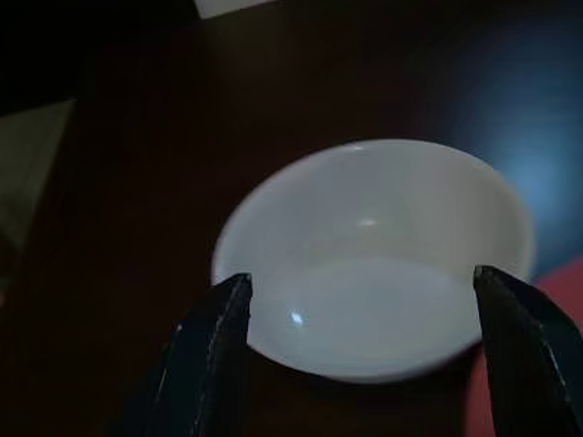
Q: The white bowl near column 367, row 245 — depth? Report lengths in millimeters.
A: 340 mm.
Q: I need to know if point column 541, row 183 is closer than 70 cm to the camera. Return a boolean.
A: True
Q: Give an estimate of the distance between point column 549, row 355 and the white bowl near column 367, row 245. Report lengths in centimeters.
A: 26.3 cm.
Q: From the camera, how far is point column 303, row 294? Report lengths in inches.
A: 12.8 in.
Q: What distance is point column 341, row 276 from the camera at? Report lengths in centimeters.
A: 33.2 cm.
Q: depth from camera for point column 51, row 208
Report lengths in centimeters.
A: 44.9 cm.
